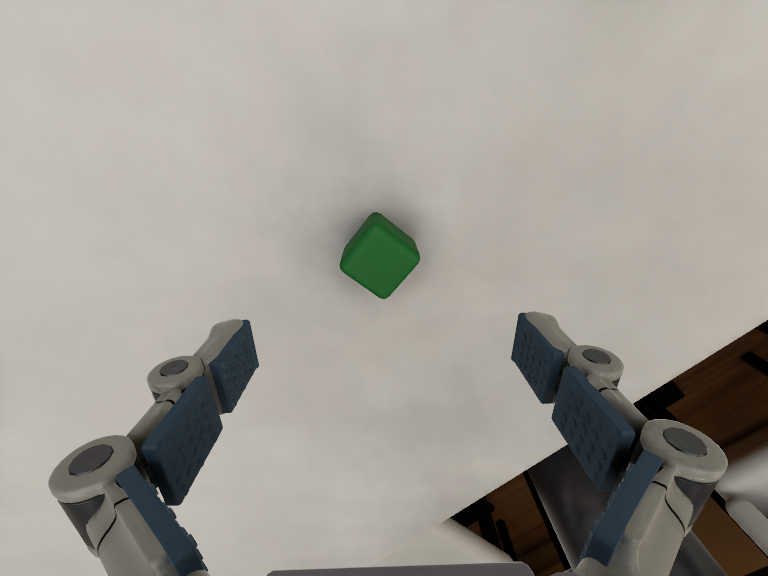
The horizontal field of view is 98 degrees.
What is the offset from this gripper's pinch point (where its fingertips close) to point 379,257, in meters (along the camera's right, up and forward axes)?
(-0.003, 0.039, 0.059)

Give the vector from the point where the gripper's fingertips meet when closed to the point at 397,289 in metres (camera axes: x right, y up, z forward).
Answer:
(0.010, 0.020, 0.110)

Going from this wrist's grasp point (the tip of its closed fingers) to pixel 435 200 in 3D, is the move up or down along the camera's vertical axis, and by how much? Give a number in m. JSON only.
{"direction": "up", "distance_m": 0.079}

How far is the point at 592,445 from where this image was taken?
0.090 metres

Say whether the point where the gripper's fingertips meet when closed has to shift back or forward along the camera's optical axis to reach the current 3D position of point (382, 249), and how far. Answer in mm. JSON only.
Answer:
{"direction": "forward", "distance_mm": 57}

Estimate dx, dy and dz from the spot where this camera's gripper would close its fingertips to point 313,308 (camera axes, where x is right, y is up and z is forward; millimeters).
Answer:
(-54, 5, 115)

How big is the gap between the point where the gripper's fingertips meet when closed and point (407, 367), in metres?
0.148

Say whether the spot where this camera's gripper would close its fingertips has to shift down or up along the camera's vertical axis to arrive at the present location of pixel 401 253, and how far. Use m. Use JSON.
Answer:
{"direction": "up", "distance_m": 0.041}

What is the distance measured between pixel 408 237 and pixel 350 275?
48 millimetres

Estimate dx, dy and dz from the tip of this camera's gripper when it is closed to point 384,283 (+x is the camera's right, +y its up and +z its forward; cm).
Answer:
(0.0, 2.3, 6.6)

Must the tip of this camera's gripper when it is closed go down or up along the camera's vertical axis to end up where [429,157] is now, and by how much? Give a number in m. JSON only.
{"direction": "up", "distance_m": 0.103}

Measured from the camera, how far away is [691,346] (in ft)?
0.903

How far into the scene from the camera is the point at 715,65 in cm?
19.4

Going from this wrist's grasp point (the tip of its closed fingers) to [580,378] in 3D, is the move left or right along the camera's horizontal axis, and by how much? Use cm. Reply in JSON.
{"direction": "right", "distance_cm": 5.7}

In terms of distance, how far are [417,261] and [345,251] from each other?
46mm

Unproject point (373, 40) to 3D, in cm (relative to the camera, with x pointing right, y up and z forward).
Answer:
(-0.6, 13.7, 18.5)

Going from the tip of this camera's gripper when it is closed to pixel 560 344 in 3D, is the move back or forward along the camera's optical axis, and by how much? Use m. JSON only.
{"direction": "back", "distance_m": 0.027}

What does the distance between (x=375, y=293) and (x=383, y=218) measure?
48 millimetres

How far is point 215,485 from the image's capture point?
332 millimetres

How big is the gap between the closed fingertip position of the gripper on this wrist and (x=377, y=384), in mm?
159
